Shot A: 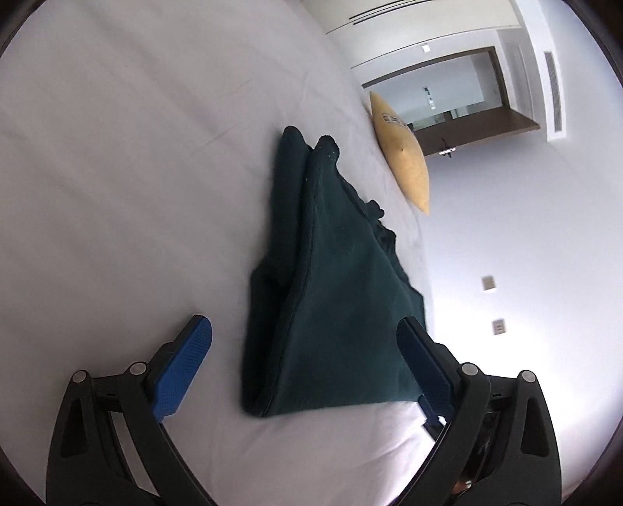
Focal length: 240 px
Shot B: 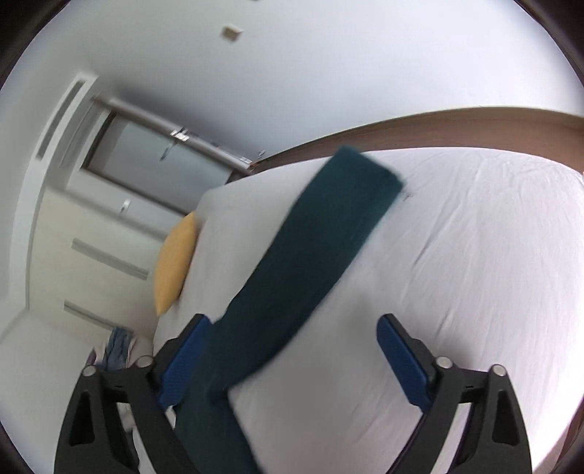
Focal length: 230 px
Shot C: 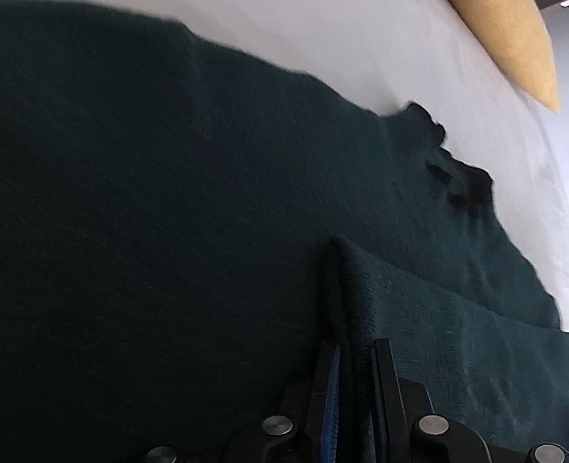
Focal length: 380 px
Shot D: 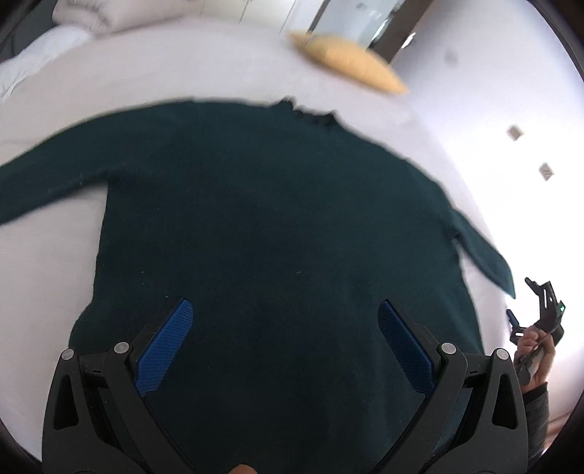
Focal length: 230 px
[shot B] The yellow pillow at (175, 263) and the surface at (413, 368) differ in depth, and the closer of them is the surface at (413, 368).
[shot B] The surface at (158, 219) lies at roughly 9 ft from the camera.
